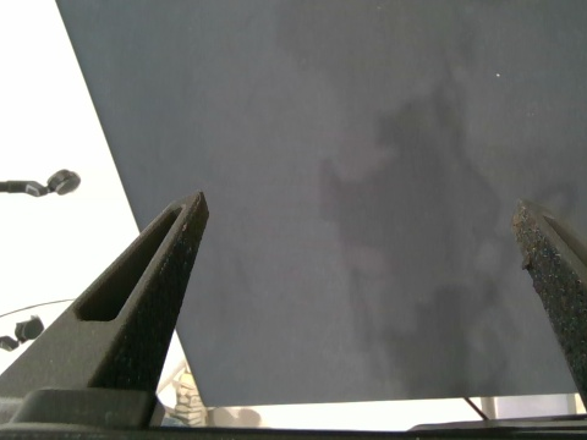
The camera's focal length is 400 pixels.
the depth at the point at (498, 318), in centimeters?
The point at (498, 318) has a depth from the camera of 30.0 cm.

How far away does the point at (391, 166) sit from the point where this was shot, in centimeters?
The distance between the lens and the point at (391, 166) is 29.1 cm.

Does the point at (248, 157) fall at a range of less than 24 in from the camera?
yes

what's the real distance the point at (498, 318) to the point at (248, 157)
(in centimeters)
The point at (248, 157) lies at a distance from the point at (498, 318) of about 23.6 cm.

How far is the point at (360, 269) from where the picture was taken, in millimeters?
The estimated depth of the point at (360, 269) from the camera is 324 mm.

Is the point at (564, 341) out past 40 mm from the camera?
yes

